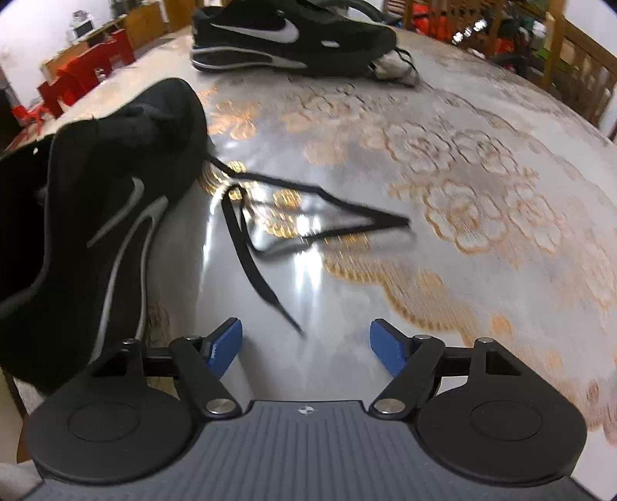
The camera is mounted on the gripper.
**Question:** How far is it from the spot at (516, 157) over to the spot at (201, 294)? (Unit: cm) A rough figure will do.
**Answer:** 33 cm.

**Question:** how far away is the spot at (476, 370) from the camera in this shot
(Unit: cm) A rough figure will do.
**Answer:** 6 cm.

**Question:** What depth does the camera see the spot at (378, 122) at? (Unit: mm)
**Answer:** 258 mm.

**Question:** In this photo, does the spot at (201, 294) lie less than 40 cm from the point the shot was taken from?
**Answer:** Yes.

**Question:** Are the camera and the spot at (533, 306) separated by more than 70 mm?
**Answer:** Yes.

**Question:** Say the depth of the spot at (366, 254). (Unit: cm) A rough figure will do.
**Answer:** 19 cm.

